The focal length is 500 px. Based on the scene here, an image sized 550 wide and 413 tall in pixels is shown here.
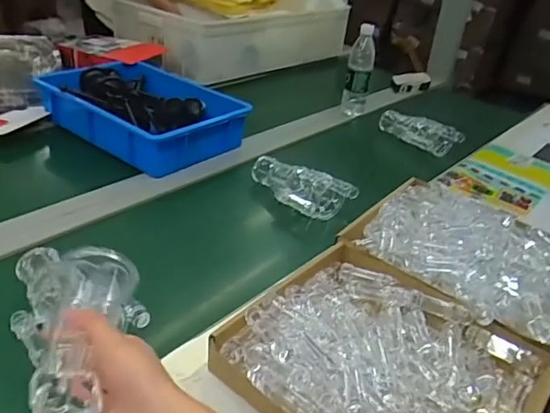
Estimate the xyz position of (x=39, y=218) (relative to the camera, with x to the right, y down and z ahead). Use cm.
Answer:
(-36.1, 1.8, 77.0)

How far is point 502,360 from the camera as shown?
0.620 meters

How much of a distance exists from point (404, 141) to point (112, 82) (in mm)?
700

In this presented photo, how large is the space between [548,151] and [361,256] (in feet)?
2.962

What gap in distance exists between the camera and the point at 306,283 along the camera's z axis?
0.641 metres

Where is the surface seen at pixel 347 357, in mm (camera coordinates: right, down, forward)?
(76, 159, 530)

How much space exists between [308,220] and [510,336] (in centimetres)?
38.8

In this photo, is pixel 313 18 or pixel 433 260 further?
pixel 313 18

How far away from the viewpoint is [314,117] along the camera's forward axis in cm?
135.6

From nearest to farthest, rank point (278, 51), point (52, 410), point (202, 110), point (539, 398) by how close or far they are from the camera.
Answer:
point (52, 410), point (539, 398), point (202, 110), point (278, 51)

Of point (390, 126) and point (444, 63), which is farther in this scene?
point (444, 63)

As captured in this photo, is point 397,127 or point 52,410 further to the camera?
point 397,127

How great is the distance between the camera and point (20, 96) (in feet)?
3.852

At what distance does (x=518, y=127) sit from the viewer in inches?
57.83

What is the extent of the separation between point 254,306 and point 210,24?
1073mm

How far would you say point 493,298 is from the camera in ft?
2.126

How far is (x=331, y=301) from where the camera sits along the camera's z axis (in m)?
0.617

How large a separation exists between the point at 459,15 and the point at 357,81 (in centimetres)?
59.4

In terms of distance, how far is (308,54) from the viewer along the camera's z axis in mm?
1860

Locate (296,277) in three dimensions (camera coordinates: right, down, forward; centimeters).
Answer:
(2.8, 9.4, 66.5)

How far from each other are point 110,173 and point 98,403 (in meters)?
0.897

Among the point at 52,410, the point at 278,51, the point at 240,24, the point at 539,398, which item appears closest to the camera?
the point at 52,410

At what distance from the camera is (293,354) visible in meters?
0.512
